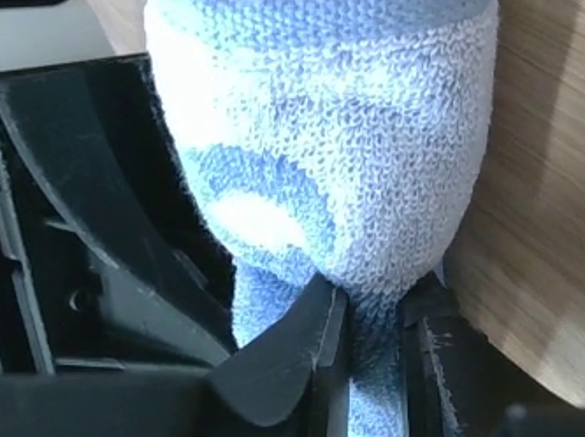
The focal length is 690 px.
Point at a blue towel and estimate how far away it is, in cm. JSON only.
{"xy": [336, 65], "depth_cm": 9.9}
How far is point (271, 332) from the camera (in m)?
0.105
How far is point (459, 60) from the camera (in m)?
0.102
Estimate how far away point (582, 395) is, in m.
0.136
